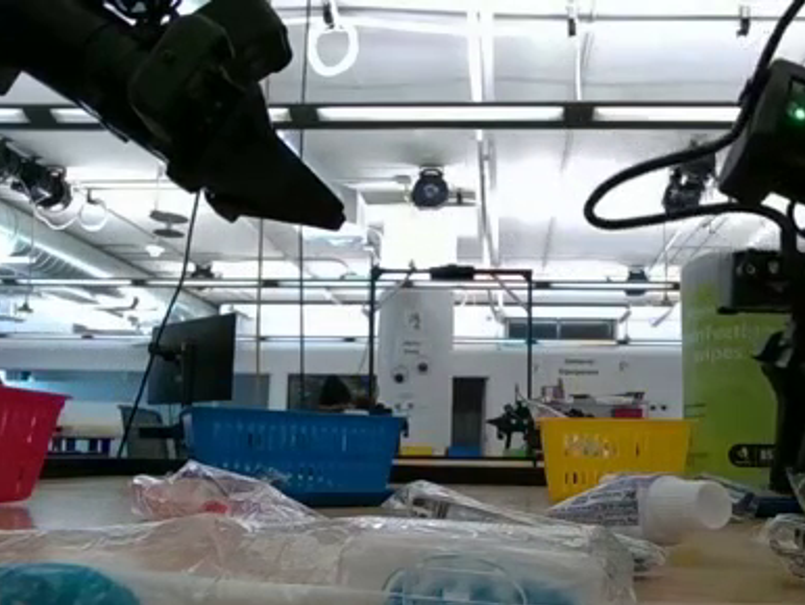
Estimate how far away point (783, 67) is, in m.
0.378
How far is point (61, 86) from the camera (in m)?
0.378
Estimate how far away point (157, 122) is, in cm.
31.1
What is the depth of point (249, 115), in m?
0.370
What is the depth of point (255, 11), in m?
0.386
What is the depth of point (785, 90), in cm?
35.8
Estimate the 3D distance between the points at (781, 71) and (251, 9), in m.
0.299
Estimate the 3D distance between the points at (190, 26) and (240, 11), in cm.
8.5
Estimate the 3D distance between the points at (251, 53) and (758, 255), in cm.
31.1
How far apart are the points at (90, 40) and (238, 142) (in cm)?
9.2
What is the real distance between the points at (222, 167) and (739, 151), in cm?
28.2
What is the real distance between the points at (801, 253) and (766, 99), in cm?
8.5
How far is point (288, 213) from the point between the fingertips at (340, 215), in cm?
3.5
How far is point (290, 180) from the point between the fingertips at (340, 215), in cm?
3.8
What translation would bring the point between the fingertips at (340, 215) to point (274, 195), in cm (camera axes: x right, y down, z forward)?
-3.1, -0.5, -3.1
